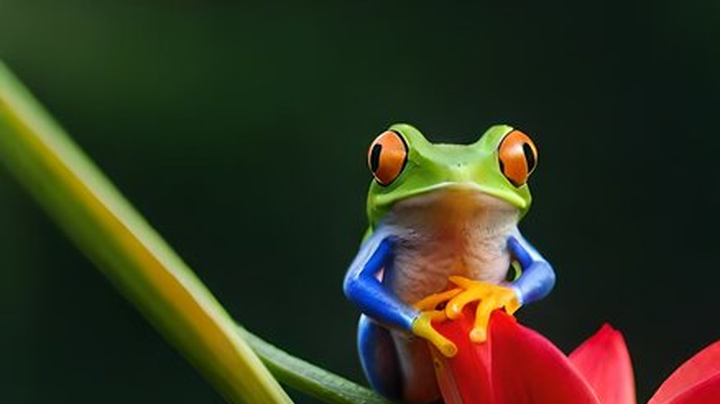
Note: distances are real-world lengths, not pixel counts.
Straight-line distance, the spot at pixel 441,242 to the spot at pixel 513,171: 12 mm.
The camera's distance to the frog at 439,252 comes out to 240 mm.
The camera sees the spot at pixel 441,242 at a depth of 240 mm.
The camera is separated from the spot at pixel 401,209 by 239 mm.
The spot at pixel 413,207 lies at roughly 238 mm from the camera.
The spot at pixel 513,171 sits 239 mm from the camera.
